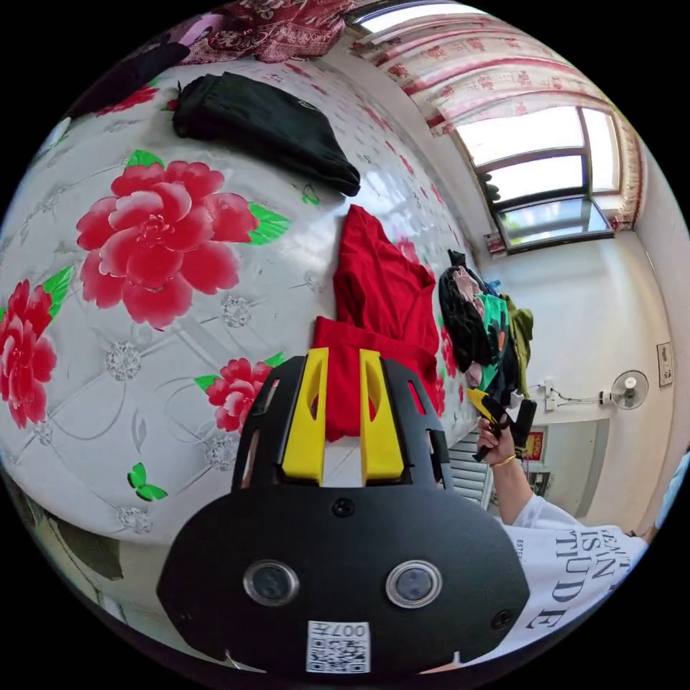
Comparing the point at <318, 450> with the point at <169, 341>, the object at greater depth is the point at <169, 341>.
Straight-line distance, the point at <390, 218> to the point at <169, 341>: 22 inches.
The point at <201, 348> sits 6 inches from the camera.
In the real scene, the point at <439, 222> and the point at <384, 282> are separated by 37 inches, point to point.
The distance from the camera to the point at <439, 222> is 37 inches.
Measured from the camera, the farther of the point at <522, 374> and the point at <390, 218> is the point at <522, 374>.
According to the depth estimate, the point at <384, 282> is 14 inches from the camera.
